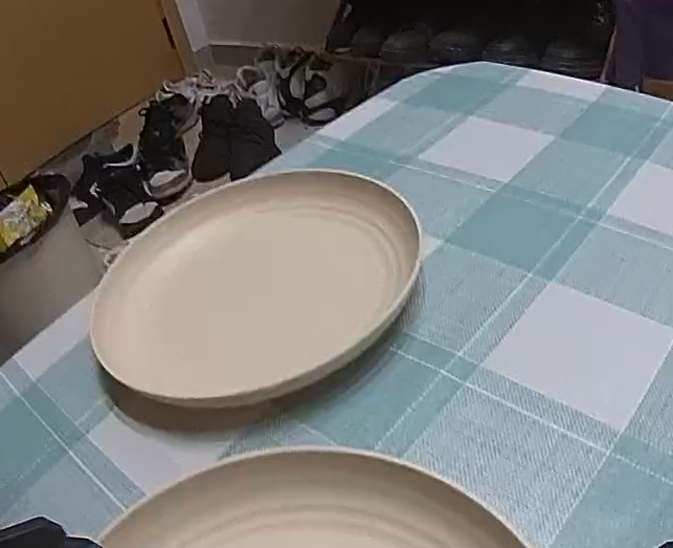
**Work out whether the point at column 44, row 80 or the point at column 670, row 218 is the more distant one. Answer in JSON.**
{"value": "point at column 44, row 80"}

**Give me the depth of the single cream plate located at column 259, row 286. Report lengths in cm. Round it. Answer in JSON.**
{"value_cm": 38}

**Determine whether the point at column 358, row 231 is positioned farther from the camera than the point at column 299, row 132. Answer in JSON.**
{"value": false}

